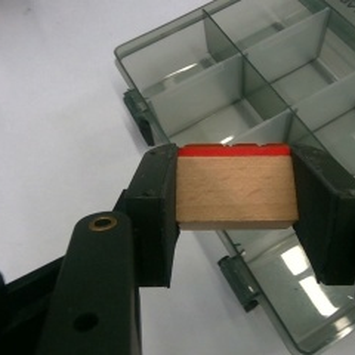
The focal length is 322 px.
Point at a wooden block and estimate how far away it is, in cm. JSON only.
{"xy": [235, 191], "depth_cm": 9.6}
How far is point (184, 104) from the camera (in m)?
0.198
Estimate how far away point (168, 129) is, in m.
0.208
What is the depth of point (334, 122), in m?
0.209
